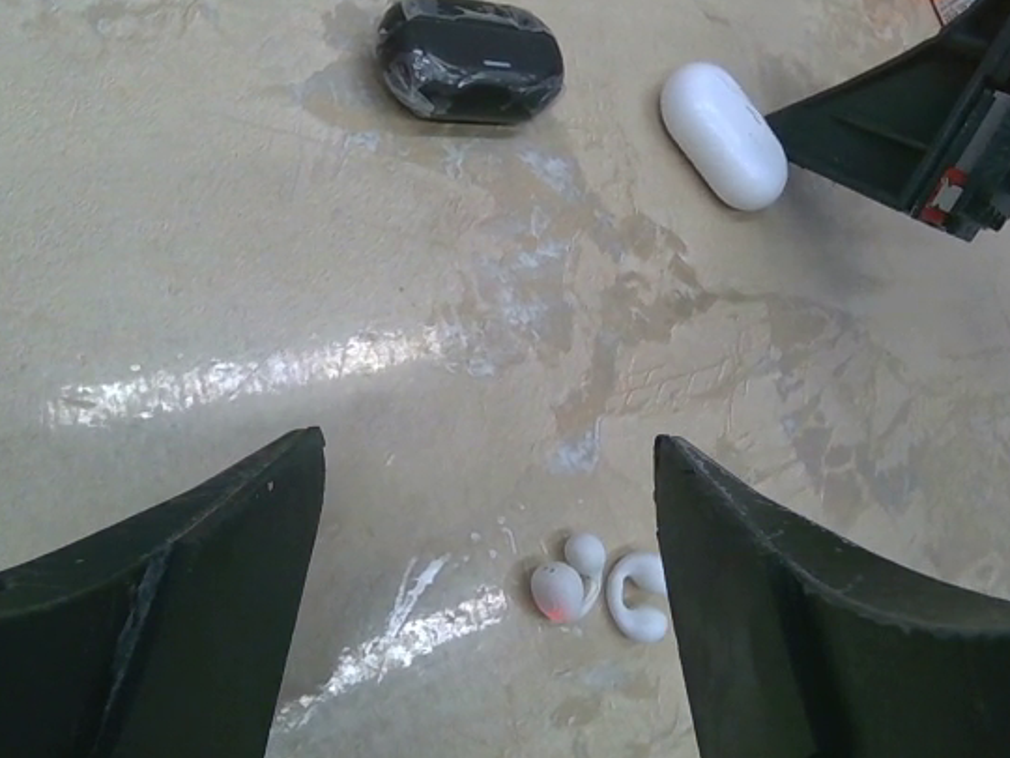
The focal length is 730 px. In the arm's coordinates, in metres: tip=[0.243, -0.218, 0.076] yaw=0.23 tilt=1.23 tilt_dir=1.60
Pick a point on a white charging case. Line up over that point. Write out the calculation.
White charging case: pixel (715, 126)
Spot straight below the gripper: (373, 488)
Error right in the image ~ 0.123 m
Error up in the image ~ 0.149 m
Image right, in the arm's axes = (cos(yaw), sin(yaw)) = (cos(0.23), sin(0.23)) = (0.974, 0.228)
Image up, in the arm's axes = (-sin(yaw), cos(yaw)) = (-0.228, 0.974)
Move = error right * image right + error up * image up = 0.123 * (0.974, 0.228) + 0.149 * (-0.228, 0.974) = (0.086, 0.173) m
Goal = tip + move = (0.243, -0.218) + (0.086, 0.173) = (0.329, -0.045) m
Distance to move = sqrt(0.086**2 + 0.173**2) = 0.193 m
Lined up to begin with (within 0.02 m)? 0.193 >= 0.02, so no
